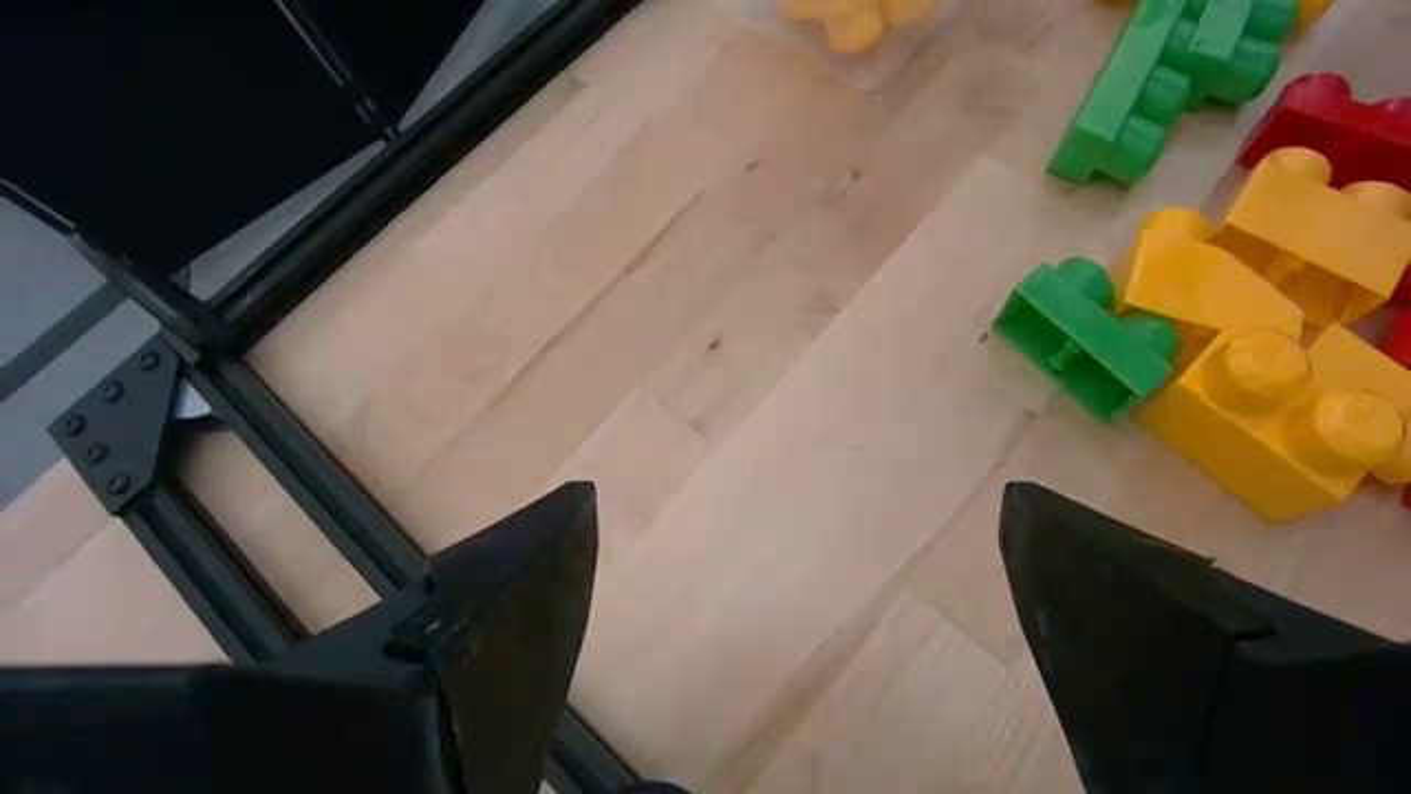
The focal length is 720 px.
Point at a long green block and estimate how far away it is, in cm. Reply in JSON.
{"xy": [1105, 353], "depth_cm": 27.1}
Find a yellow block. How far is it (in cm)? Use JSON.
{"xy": [1286, 431], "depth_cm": 24.7}
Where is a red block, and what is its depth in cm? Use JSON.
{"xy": [1354, 131], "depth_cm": 29.7}
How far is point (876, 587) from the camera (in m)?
0.28
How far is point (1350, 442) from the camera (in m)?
0.23
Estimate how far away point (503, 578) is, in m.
0.07
